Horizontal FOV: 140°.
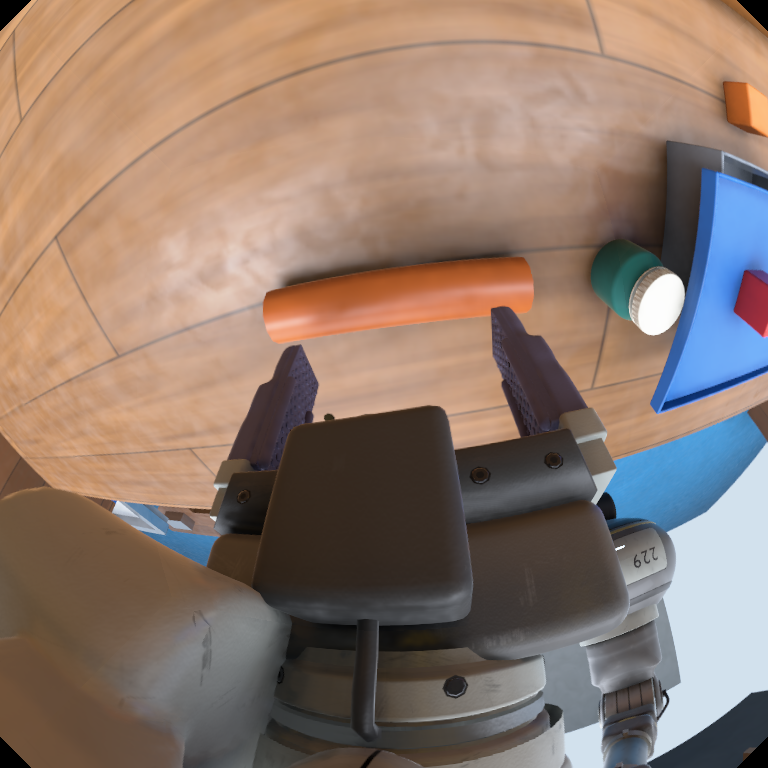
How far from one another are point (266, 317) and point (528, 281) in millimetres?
155

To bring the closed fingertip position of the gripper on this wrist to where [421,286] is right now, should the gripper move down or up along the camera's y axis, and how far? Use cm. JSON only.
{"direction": "up", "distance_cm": 3.5}

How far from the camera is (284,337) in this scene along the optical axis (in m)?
0.19

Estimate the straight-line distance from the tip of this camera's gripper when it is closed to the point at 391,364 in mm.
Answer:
84

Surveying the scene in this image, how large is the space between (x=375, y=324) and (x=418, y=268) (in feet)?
0.14

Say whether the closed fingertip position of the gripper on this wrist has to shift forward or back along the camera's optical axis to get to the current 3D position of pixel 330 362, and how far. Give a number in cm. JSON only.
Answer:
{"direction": "forward", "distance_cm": 8.3}

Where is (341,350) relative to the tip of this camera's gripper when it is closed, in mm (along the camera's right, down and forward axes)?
(-39, -7, 76)

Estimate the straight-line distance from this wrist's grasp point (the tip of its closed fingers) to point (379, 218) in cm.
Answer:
8.3

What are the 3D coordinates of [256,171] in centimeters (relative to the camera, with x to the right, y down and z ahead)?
(-7.6, -12.7, 14.8)

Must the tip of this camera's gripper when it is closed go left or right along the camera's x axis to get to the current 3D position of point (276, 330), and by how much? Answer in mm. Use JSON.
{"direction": "left", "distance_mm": 72}

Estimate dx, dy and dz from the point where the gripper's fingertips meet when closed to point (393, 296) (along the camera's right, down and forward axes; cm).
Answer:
(-0.2, -3.0, 1.2)

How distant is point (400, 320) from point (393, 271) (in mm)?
29

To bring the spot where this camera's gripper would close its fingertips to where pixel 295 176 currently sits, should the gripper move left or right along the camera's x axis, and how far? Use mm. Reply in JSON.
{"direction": "left", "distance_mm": 59}

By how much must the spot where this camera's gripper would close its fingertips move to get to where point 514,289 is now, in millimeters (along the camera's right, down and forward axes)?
(67, -35, 5)

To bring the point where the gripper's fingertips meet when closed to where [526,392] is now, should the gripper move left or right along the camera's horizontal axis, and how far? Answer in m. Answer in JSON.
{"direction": "right", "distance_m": 0.040}

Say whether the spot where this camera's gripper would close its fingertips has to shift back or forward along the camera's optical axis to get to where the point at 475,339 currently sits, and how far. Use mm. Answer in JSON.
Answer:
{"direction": "forward", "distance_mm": 68}

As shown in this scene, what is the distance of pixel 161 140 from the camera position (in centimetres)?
12.3

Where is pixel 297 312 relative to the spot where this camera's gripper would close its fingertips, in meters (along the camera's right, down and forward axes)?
(-0.058, -0.023, 0.018)

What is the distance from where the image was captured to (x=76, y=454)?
14.57 inches

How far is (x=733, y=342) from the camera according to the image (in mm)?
141
